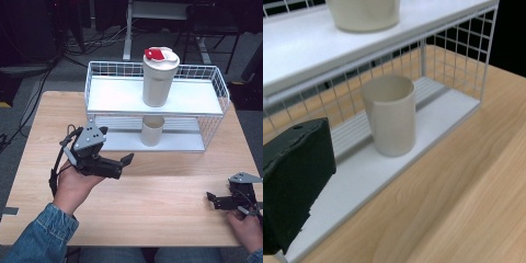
pixel (376, 160) vs the small beige handleless cup at (390, 114) farther - Pixel (376, 160)
camera depth of pixel (335, 199) - 32.5 cm
viewer distance to pixel (321, 49) - 22.1 cm
farther from lens, pixel (317, 47) or pixel (444, 161) - Pixel (444, 161)
pixel (455, 73) depth value - 56.4 cm
d(the small beige handleless cup at (390, 114), pixel (455, 73)) - 32.1 cm
